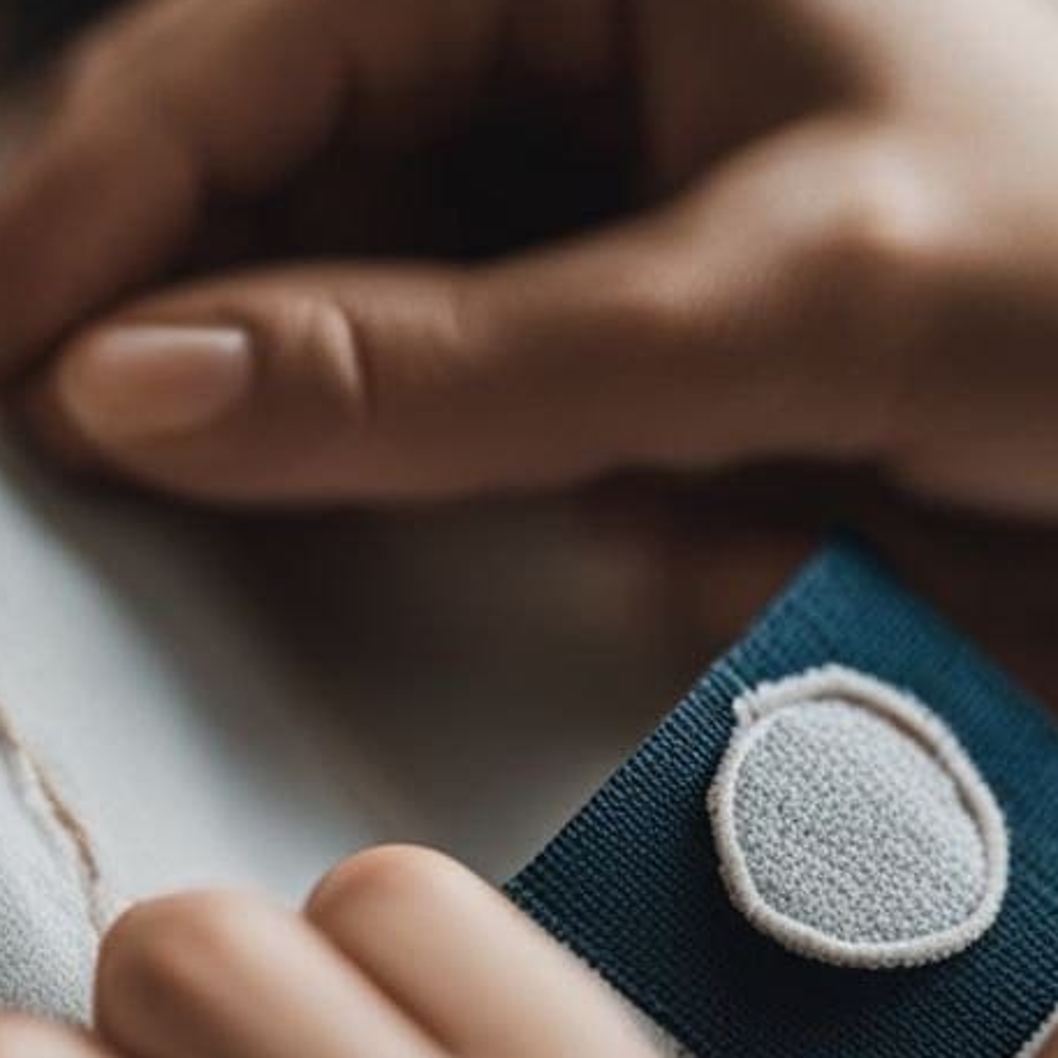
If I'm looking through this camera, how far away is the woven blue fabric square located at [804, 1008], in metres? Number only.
0.246
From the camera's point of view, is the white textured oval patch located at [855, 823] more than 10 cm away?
Yes.
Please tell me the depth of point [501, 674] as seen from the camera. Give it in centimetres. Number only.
30.4
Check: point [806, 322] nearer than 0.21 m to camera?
No.
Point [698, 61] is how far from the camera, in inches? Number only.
11.8
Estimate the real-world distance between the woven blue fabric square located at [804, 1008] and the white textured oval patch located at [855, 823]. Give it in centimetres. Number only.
1.5
